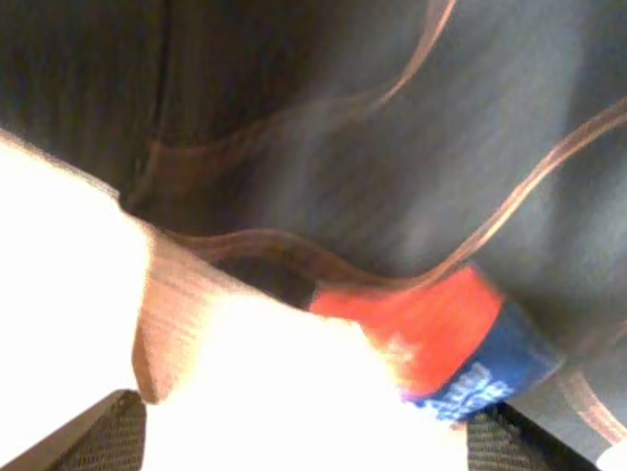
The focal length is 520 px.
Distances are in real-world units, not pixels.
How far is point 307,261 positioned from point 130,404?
4.0cm

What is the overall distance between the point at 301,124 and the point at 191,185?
0.018m

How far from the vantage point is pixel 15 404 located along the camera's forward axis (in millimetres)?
98

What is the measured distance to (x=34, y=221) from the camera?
0.079 meters

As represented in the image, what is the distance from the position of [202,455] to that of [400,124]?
0.251 ft

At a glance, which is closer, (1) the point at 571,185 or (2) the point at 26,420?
(1) the point at 571,185

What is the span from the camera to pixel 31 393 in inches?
3.79

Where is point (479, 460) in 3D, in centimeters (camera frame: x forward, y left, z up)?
(9.1, -2.9, -3.9)

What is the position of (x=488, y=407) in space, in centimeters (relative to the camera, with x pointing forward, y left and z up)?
(8.9, -3.0, -2.9)

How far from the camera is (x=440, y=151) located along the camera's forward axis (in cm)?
7.2

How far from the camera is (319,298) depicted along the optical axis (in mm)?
84

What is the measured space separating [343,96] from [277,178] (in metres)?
0.015

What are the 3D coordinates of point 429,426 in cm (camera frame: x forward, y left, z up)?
(9.6, -2.1, -3.5)

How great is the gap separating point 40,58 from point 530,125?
6.5cm

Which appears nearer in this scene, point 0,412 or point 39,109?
point 39,109

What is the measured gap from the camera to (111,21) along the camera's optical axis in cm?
6.4

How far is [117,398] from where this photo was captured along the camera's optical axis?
0.282 ft

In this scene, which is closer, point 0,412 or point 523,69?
point 523,69

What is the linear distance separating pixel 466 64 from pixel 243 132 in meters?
0.030

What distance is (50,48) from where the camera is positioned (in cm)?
6.6

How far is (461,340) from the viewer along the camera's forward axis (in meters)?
0.085
